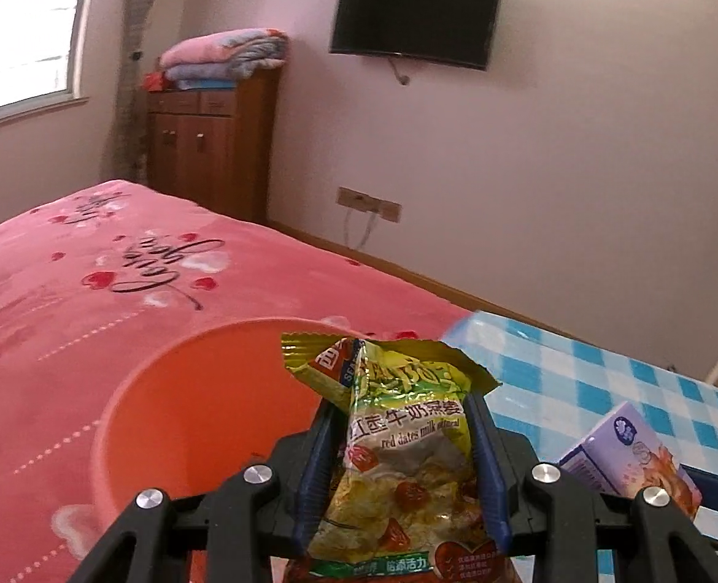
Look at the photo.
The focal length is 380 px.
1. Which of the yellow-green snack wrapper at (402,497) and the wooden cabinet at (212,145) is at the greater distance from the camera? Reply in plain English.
Looks like the wooden cabinet.
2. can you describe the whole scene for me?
it's a bedroom with a pink heart-patterned bedspread, a wooden cabinet with folded bedding on top, and a tv on the wall. up front, a black gripper is holding a snack packet near an orange container. there's also a blue and white checkered cloth with a purple package on it.
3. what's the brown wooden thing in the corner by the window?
it's a wooden cabinet with drawers and doors.
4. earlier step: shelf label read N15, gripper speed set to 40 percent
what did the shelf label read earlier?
the shelf label read N15.
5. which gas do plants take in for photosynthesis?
carbon dioxide
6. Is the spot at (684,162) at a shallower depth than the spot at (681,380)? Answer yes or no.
no
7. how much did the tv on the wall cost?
i can't tell its price from a photo.
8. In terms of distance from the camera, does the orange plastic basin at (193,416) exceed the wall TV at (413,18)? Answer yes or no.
no
